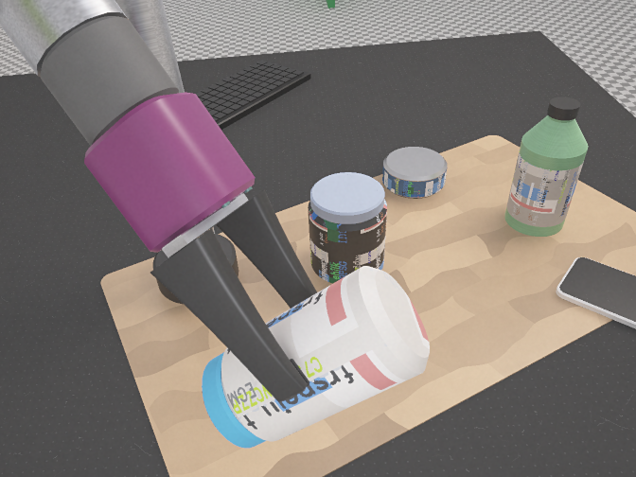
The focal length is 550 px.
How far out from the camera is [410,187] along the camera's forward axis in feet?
2.418

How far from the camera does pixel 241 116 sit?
0.954 meters

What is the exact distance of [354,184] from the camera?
0.600m

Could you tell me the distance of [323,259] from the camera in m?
0.608

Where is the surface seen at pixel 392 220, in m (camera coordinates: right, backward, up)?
(0.095, -0.716, 0.022)

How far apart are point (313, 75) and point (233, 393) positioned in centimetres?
88.8

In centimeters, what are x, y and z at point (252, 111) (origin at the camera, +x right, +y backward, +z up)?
(-11.7, -97.0, 22.6)

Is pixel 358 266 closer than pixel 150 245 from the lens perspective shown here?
No

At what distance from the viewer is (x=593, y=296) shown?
0.593m

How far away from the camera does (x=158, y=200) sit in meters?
0.263

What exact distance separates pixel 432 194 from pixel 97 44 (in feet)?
1.817

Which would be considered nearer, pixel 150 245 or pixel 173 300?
pixel 150 245

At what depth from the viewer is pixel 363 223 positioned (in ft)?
1.876

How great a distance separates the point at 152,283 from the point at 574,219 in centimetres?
52.3

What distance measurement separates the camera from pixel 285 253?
33.1 centimetres

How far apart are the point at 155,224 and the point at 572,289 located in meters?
0.486

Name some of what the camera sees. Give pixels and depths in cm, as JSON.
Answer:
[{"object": "jar", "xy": [333, 353], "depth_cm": 27.2}, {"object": "bottle", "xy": [547, 171], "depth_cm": 62.6}, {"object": "can", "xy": [415, 172], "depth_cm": 73.7}]

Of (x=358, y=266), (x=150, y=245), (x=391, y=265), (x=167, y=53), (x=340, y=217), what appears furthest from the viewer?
(x=391, y=265)
